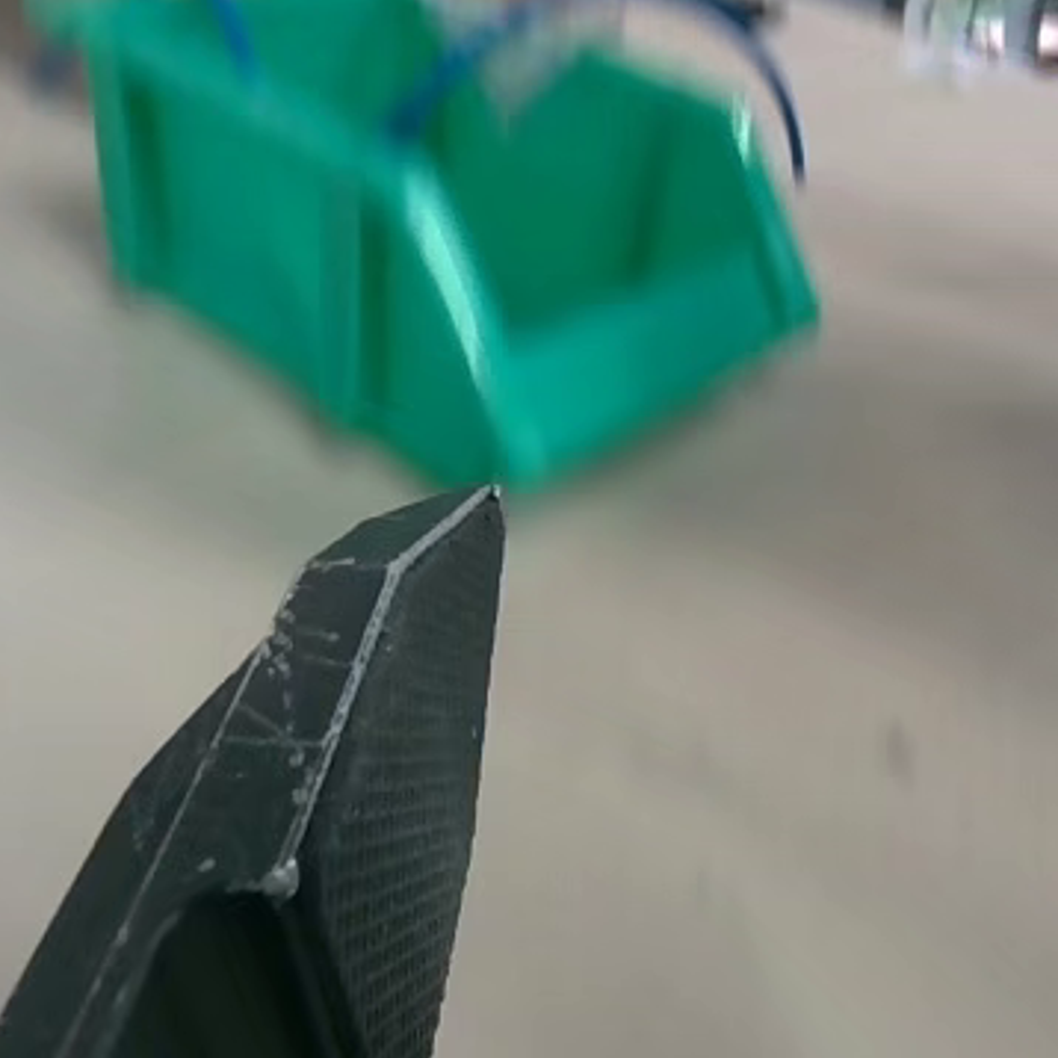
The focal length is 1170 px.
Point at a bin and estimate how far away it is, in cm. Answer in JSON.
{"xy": [397, 297], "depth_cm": 24.0}
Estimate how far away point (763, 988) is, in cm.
16.8
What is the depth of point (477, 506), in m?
0.09
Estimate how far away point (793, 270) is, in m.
0.30
